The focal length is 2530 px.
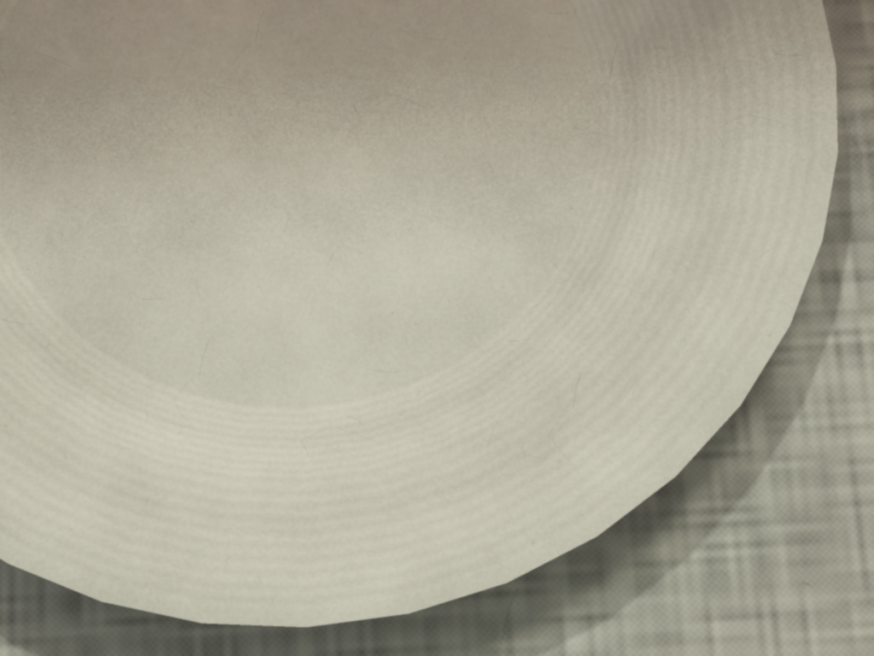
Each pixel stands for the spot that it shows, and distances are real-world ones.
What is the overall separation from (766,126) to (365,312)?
0.088 metres

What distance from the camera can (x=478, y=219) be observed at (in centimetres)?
50.8

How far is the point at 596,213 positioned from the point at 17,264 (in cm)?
11.6

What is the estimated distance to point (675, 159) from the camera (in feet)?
1.663

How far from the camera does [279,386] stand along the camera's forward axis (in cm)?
49.6

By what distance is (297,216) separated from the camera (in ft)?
1.668

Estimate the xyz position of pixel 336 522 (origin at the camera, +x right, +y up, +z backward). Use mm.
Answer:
(-19, -37, -478)

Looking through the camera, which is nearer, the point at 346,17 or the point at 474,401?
the point at 474,401

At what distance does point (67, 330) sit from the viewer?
499mm

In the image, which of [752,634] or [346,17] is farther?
[346,17]

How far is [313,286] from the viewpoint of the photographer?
50.3cm

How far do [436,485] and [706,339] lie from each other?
60 mm

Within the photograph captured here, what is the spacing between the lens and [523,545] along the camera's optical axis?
0.472m

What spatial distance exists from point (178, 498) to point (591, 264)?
3.72 inches

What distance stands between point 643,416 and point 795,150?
0.209 ft

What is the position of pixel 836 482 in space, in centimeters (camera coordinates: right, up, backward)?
(7.8, -3.0, -49.4)

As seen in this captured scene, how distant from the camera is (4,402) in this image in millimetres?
487

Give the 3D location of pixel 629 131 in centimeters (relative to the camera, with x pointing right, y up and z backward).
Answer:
(3.9, 4.0, -51.3)

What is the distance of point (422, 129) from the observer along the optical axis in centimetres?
51.5
